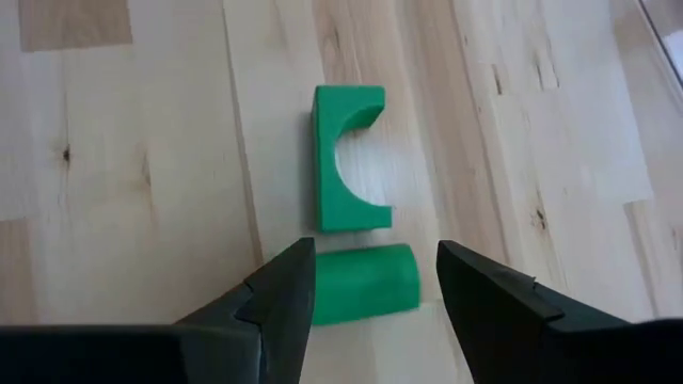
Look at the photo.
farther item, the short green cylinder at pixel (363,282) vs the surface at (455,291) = the short green cylinder at pixel (363,282)
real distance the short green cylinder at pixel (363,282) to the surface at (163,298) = 9.0 cm
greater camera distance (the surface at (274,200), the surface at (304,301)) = the surface at (274,200)
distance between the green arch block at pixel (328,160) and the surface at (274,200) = 3.9 cm
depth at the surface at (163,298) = 15.2 cm
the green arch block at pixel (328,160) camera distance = 14.0 cm
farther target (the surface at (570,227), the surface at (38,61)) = the surface at (570,227)
